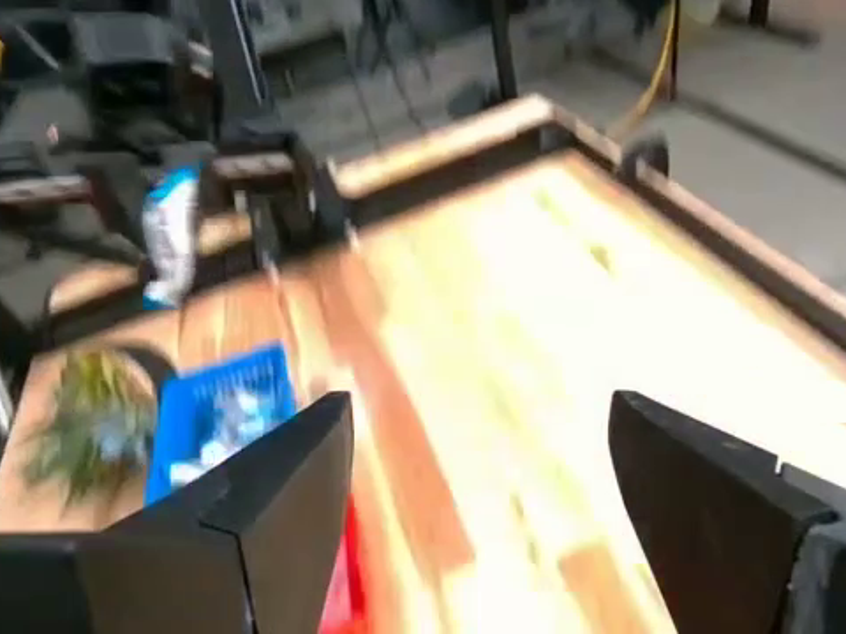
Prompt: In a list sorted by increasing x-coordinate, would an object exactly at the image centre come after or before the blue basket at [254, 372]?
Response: after

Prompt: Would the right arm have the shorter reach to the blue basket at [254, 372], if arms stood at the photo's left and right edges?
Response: no

